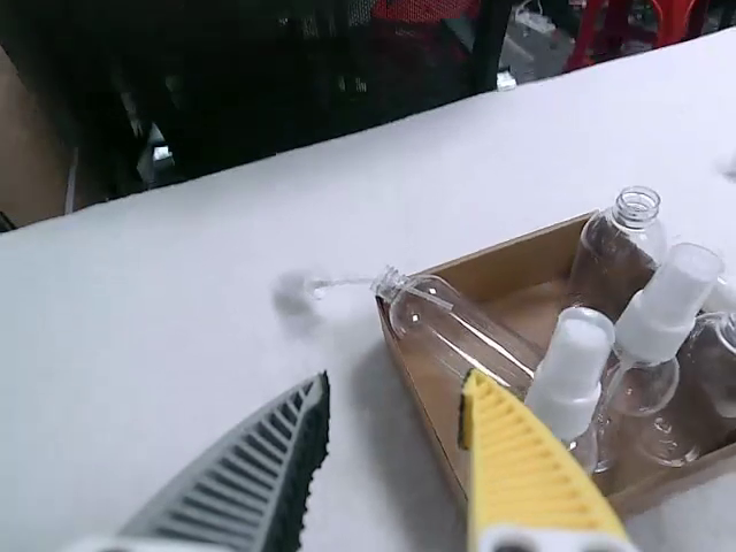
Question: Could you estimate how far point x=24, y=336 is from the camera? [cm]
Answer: 40.4

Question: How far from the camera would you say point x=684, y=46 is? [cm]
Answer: 51.8

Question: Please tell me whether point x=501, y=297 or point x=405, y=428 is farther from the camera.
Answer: point x=501, y=297

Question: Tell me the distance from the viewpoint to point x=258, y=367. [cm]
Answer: 35.6

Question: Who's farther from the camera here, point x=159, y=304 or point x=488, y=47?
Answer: point x=488, y=47

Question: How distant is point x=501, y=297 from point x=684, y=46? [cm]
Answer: 36.3

